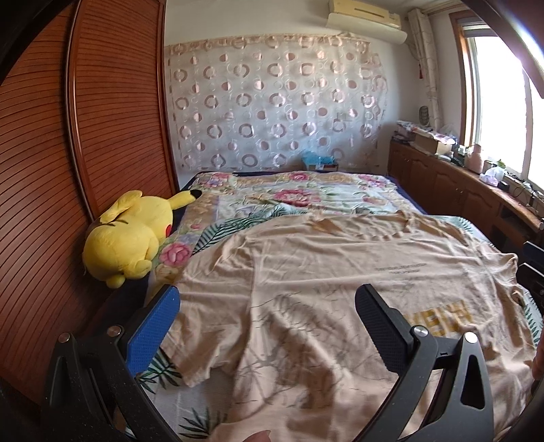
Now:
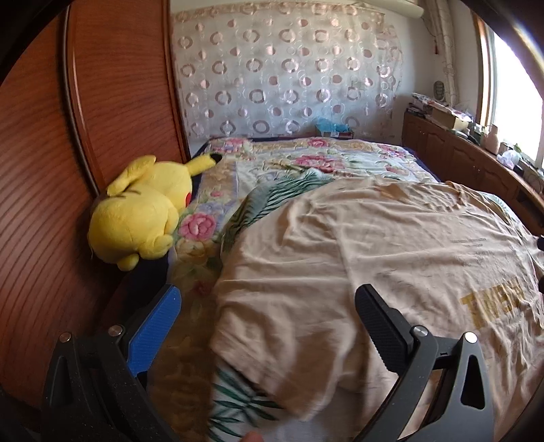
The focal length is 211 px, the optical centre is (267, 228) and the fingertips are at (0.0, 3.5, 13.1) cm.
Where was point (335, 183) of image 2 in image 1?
[272, 220]
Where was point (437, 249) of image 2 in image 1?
[353, 276]
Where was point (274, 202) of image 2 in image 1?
[219, 237]
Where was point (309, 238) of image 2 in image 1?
[233, 265]
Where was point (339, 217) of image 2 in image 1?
[263, 249]
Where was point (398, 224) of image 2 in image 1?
[318, 254]
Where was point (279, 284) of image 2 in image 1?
[200, 296]
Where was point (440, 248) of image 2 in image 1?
[357, 275]
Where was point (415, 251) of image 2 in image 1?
[327, 278]
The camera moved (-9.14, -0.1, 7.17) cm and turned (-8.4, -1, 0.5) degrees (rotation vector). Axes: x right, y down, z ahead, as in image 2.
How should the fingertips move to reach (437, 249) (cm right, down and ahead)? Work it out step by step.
Same point in image 1: (353, 276)
Lens distortion: too large to triangulate
Depth ≈ 20.1 cm
Right of the camera ≈ 21.6 cm
Down from the camera ≈ 2.6 cm
Offset = (right, down, depth) - fingertips = (21.6, 2.6, 20.1) - (0.0, 3.5, 13.1) = (21.6, -0.9, 7.0) cm
If I closed now, would that point be between the fingertips? no
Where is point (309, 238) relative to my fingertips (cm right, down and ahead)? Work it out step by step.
Same point in image 1: (233, 265)
Lens distortion: small
Corrected for the turn = (233, 265) rotated by (8.4, 1, -0.5) degrees = (237, 234)
Shift in x = 237 - 309 = -72 px
Pixels from centre = 237 - 267 = -30 px
Depth = (focal length * move right - pixels from centre * move ahead) / shift = (211 * (-9.14) - (-30) * 7.17) / (-72) = (-1928.54 - (-215.1)) / (-72) = -1713.44 / (-72) = 23.8 cm
Right of the camera = (x - centre x) * depth / focal length = (309 - 267) * 23.8 / 211 = 4.7 cm
Down from the camera = (y - centre y) * depth / focal length = (238 - 228) * 23.8 / 211 = 1.1 cm
Offset = (right, down, depth) - fingertips = (4.7, 1.1, 23.8) - (0.0, 3.5, 13.1) = (4.7, -2.4, 10.7) cm
If I closed now, would that point be between the fingertips? no
